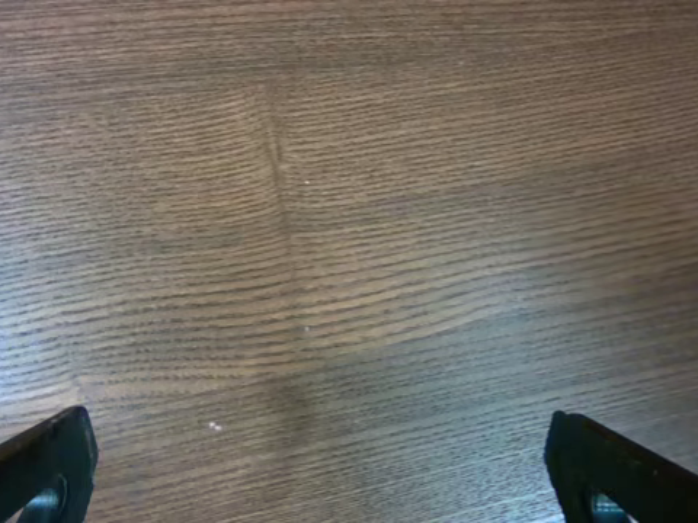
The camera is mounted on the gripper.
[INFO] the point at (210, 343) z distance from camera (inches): 6
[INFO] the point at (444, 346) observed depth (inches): 7
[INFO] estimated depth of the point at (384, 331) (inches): 7
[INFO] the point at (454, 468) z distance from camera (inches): 7
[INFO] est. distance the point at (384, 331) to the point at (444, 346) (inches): 1
